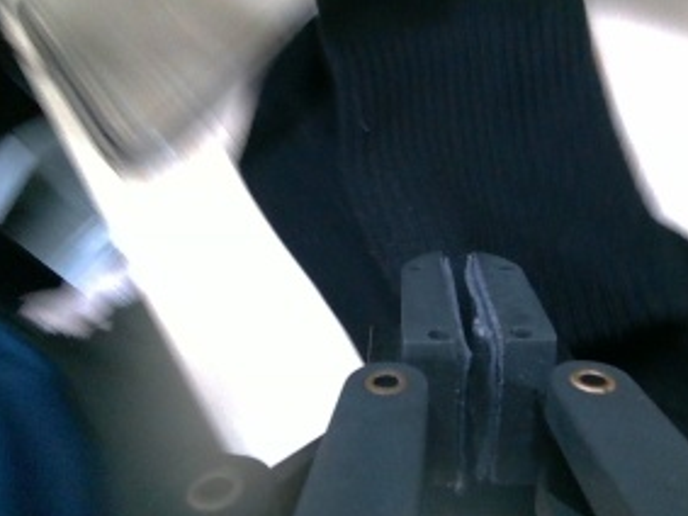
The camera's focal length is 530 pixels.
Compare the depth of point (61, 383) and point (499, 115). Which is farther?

point (61, 383)

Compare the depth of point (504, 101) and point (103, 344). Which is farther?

point (103, 344)

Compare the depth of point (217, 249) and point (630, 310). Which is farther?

point (217, 249)

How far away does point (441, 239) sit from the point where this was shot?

approx. 4.9 inches

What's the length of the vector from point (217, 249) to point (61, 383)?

approx. 5.3 inches

